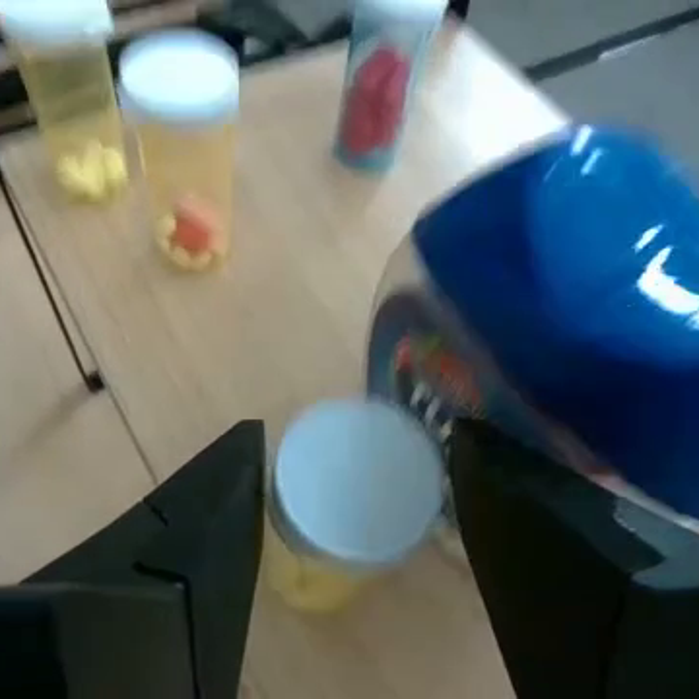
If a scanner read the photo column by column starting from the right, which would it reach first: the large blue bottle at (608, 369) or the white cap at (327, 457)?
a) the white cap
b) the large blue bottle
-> b)
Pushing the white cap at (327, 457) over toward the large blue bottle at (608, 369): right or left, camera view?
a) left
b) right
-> b)
